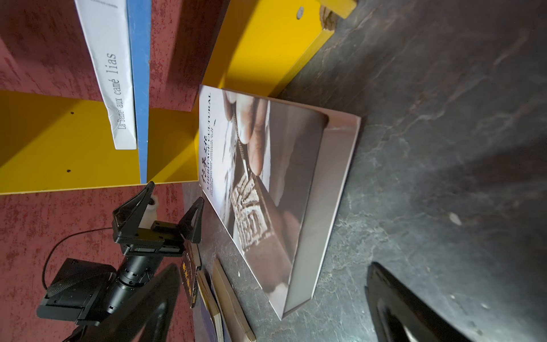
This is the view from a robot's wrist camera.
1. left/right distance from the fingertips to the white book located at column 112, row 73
left by 13.4 centimeters
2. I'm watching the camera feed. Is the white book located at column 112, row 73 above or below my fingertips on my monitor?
above
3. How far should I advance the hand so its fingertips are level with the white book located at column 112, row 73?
11.3 centimeters
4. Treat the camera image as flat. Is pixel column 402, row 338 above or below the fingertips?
below
